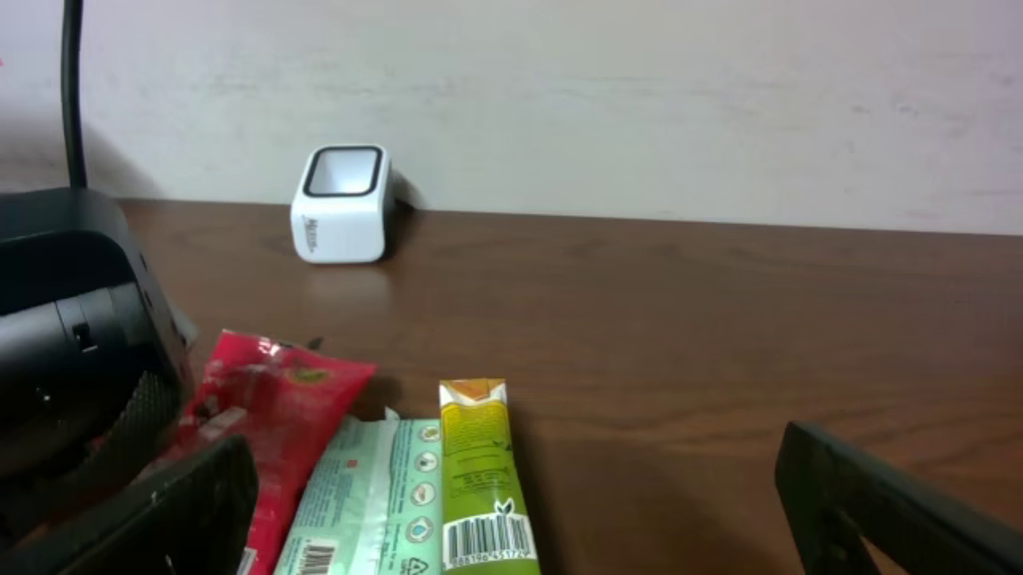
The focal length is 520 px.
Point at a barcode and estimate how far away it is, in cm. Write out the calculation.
Pixel: (485, 537)
Edges: (443, 544), (530, 533)
Apparent size = sqrt((530 - 443)^2 + (544 - 533)^2) = 88 px
Physical size ≈ 3.4 cm
Distance = focal length * physical size / apparent size = 520 * 3.4 / 88 = 20.1 cm
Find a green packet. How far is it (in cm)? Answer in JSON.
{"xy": [339, 527], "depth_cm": 24.4}
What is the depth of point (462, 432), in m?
0.247
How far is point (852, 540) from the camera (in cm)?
8.2
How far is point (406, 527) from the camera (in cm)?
24.3
